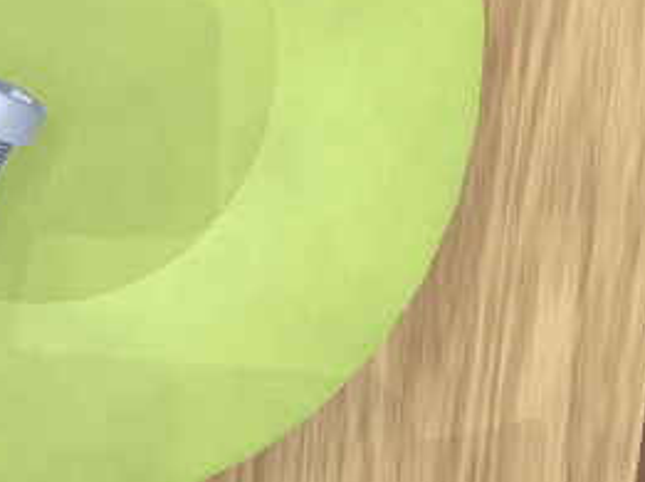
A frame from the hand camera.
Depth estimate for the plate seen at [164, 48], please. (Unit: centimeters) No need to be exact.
Roughly 20 cm.
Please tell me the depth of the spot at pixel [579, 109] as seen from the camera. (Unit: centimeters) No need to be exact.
The spot at pixel [579, 109] sits about 19 cm away.
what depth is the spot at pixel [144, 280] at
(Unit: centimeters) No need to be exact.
Looks like 21 cm.
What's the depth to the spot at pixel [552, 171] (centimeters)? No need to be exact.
Looks like 20 cm.
